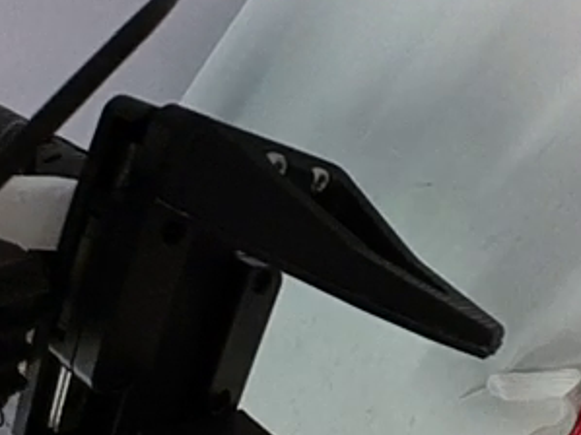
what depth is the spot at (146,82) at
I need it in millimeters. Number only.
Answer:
640
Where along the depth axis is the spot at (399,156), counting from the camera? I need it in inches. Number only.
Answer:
14
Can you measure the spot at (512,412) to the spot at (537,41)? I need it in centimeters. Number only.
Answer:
17
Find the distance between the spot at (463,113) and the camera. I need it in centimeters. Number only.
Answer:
32
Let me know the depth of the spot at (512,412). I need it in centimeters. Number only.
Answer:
24
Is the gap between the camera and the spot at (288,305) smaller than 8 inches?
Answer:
no
